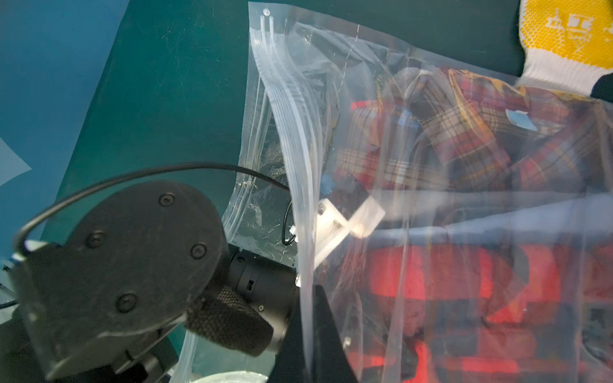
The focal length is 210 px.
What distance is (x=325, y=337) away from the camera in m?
0.068

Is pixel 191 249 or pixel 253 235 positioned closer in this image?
pixel 191 249

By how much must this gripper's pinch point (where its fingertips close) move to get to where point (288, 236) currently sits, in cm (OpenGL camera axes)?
(-2.4, -1.0, -20.6)

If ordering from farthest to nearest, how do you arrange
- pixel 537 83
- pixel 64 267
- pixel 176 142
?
pixel 176 142
pixel 537 83
pixel 64 267

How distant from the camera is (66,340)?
7.0 cm

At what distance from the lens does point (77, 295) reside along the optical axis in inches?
2.97

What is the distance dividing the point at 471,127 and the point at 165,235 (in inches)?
13.47

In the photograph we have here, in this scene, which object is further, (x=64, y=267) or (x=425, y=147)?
(x=425, y=147)

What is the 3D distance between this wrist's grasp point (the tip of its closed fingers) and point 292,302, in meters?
0.064

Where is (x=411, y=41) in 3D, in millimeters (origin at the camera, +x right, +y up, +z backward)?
(149, 193, -299)

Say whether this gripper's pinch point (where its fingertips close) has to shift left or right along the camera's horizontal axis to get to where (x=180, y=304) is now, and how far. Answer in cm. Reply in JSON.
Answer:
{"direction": "left", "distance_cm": 4.6}

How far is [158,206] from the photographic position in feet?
0.310

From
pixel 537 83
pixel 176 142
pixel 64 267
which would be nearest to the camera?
pixel 64 267

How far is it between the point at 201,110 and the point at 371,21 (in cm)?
28.9

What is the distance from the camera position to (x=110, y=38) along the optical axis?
15.80 inches

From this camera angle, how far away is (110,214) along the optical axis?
9.0cm

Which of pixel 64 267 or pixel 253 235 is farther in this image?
pixel 253 235

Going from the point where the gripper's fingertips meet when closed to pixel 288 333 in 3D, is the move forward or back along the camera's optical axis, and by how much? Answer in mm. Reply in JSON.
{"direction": "back", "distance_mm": 26}

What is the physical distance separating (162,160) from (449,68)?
0.447m

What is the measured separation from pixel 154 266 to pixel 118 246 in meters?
0.017

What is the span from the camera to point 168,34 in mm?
382

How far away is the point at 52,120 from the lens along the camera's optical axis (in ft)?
1.217

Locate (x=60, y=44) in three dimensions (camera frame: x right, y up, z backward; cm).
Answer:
(-40.7, 22.5, -35.6)

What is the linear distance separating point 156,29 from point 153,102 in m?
0.130

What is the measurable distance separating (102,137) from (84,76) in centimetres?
10.9

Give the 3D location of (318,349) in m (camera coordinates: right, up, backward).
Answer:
(0.004, -0.045, -0.064)

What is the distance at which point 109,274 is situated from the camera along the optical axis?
80 millimetres
